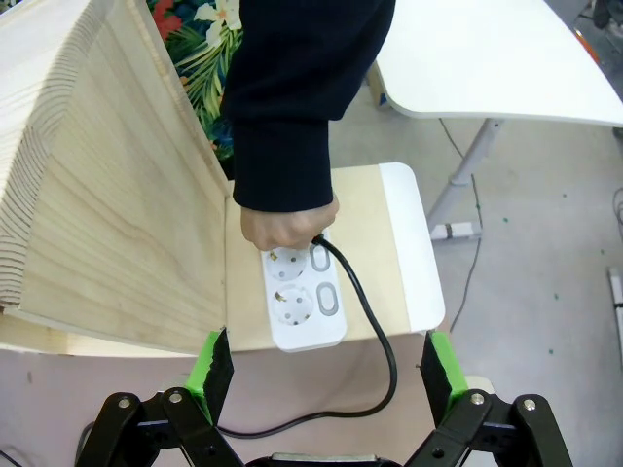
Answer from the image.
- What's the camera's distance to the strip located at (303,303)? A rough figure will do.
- 32 centimeters
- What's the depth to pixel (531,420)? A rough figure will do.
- 7 centimeters
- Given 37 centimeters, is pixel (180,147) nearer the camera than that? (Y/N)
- Y
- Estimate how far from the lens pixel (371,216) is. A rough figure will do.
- 39 centimeters
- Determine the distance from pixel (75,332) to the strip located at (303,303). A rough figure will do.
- 22 centimeters
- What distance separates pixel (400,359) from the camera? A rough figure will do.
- 38 centimeters
